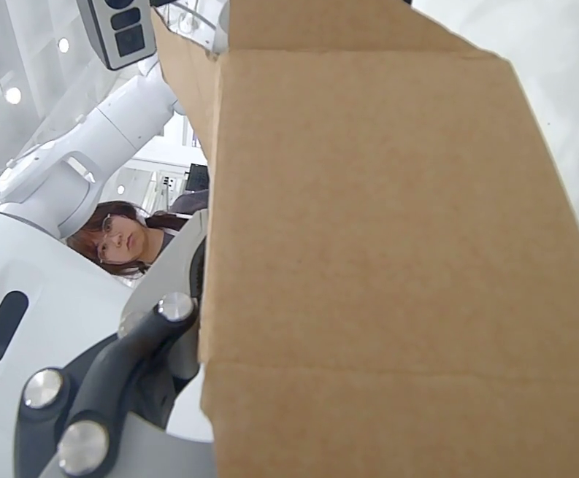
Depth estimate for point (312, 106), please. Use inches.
3.2 inches
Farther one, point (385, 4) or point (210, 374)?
point (385, 4)
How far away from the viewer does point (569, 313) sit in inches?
2.8 inches
